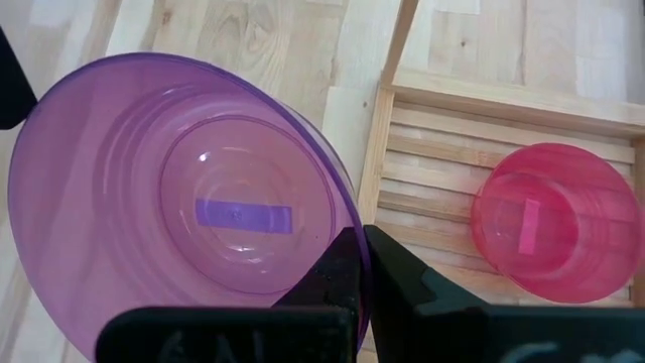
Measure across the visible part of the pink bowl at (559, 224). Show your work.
True size ≈ 11.7 cm
Edge pixels: (520, 286), (604, 160)
Apparent size = √((604 - 520)² + (286 - 160)²) = 151 px
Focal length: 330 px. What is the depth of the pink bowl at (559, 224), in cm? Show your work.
Distance from the camera = focal length · true size / apparent size = 330 · 11.7 / 151 = 25.6 cm
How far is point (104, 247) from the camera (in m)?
0.13
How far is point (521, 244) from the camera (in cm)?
27.7
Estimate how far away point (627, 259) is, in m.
0.25
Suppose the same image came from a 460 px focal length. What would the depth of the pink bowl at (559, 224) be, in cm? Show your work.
Distance from the camera = focal length · true size / apparent size = 460 · 11.7 / 151 = 35.6 cm
